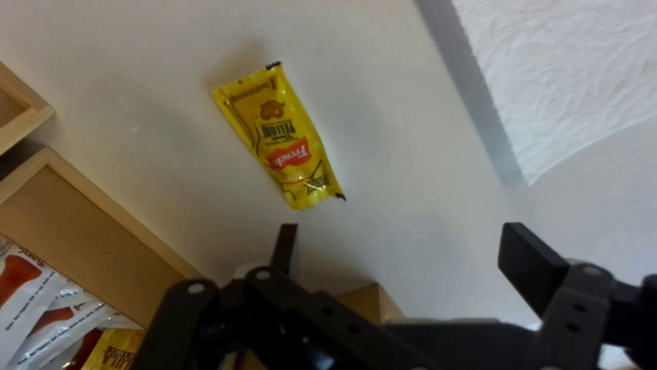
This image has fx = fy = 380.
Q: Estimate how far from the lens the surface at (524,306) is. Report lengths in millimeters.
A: Roughly 264 mm
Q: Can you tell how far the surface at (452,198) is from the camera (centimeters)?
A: Roughly 20.7 cm
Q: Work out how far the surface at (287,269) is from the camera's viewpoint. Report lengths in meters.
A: Roughly 0.125 m
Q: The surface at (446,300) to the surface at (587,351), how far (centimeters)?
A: Roughly 19.3 cm
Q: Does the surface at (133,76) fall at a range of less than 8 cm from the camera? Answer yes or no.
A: No
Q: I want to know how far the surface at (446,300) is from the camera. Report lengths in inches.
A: Roughly 10.3 in
